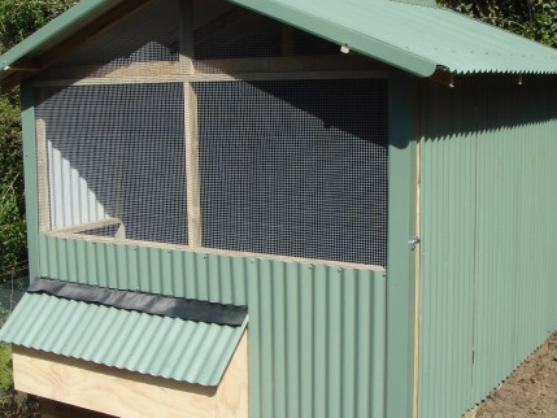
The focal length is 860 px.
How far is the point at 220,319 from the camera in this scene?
222 inches

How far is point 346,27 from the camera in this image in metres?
4.81

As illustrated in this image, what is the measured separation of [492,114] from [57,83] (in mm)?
3228

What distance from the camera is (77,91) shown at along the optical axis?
6302 mm

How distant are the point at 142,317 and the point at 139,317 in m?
0.02

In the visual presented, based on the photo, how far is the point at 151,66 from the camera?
231 inches

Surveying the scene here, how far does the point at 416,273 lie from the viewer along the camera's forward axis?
16.8 feet

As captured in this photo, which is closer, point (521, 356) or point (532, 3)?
point (521, 356)

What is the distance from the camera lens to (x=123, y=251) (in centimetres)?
618

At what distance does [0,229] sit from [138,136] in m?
7.00

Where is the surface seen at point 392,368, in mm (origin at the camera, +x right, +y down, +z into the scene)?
(682, 950, 5162)

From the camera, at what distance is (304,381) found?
216 inches

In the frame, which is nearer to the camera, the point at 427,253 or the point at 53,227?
the point at 427,253

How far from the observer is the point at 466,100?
579cm

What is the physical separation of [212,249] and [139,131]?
1.00 metres

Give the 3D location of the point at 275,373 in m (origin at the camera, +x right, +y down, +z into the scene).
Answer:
(-0.02, 1.07, 5.58)

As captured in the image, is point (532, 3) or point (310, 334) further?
point (532, 3)

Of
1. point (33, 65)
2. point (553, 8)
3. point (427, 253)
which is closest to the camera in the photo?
point (427, 253)

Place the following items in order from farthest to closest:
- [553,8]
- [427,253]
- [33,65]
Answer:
1. [553,8]
2. [33,65]
3. [427,253]

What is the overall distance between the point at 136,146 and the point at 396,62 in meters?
2.16

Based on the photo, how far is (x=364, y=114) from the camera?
5094mm

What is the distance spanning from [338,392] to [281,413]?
0.48 metres

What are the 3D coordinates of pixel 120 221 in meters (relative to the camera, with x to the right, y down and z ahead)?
(-1.18, 0.09, 6.34)
